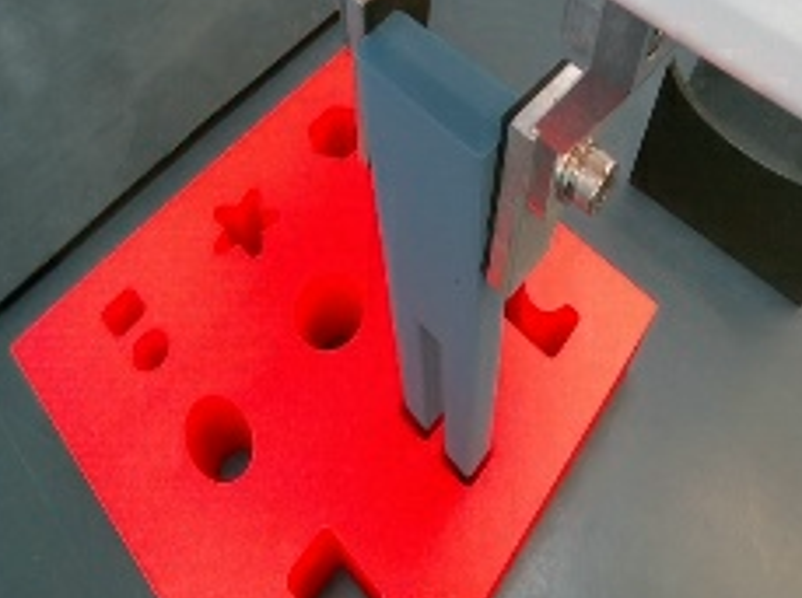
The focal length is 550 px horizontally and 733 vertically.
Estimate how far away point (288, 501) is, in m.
0.233
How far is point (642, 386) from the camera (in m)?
0.309
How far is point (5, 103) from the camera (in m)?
0.326
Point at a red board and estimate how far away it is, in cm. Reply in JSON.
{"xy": [246, 316], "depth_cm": 27.3}
